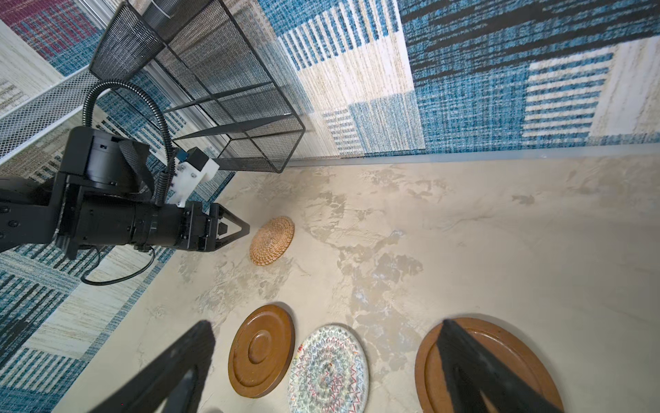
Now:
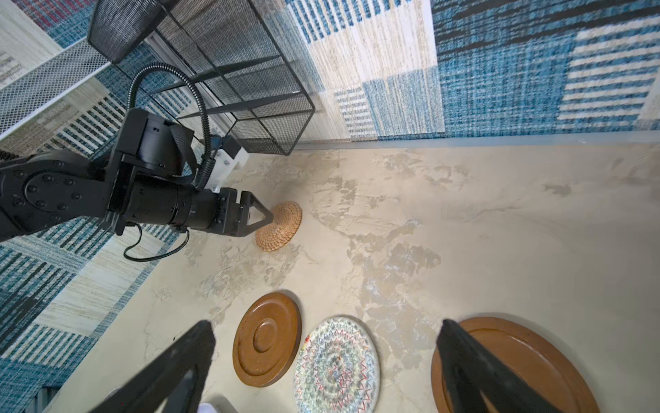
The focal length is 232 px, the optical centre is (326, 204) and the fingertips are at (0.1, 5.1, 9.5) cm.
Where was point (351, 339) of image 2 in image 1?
[342, 346]
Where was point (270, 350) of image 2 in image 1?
[264, 361]
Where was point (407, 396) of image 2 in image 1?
[394, 396]
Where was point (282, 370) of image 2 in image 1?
[276, 380]
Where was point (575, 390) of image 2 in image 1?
[539, 380]
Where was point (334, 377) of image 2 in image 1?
[326, 383]
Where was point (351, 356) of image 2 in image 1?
[341, 361]
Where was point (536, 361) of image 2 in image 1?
[507, 355]
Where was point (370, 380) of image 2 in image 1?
[359, 383]
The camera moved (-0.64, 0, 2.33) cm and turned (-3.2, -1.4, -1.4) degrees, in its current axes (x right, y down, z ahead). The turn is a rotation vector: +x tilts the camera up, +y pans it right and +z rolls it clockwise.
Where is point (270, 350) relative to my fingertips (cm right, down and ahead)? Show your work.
Same point in image 1: (264, 361)
Lens distortion: small
Corrected for the turn = (264, 361) rotated by (3.2, 1.4, 1.4) degrees = (269, 340)
Disparity in y = 340 - 350 = -10 px
Pixels from centre = 340 - 204 = 136 px
Depth = (focal length × move down - pixels from centre × move ahead) / disparity = (232 × 0 - 136 × 2.33) / (-10) = (0 - 316.88) / (-10) = -316.88 / (-10) = 31.7 cm
Right of the camera ≈ -7.6 cm
Down from the camera ≈ 18.6 cm
Offset = (right, down, depth) - fingertips = (-7.6, 18.6, 31.7) - (0.1, 5.1, 9.5) = (-7.7, 13.5, 22.2) cm
Would the fingertips close on that exact spot? no
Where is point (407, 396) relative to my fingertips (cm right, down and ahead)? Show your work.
Same point in image 1: (394, 396)
Lens distortion: small
Corrected for the turn = (394, 396) rotated by (3.2, 1.4, 1.4) degrees = (393, 378)
Disparity in y = 378 - 396 = -18 px
Pixels from centre = 378 - 204 = 174 px
Depth = (focal length × move down - pixels from centre × move ahead) / disparity = (232 × 0 - 174 × 2.33) / (-18) = (0 - 405.42) / (-18) = -405.42 / (-18) = 22.5 cm
Right of the camera ≈ 7.9 cm
Down from the camera ≈ 17.4 cm
Offset = (right, down, depth) - fingertips = (7.9, 17.4, 22.5) - (0.1, 5.1, 9.5) = (7.8, 12.3, 13.0) cm
Would the fingertips close on that exact spot? no
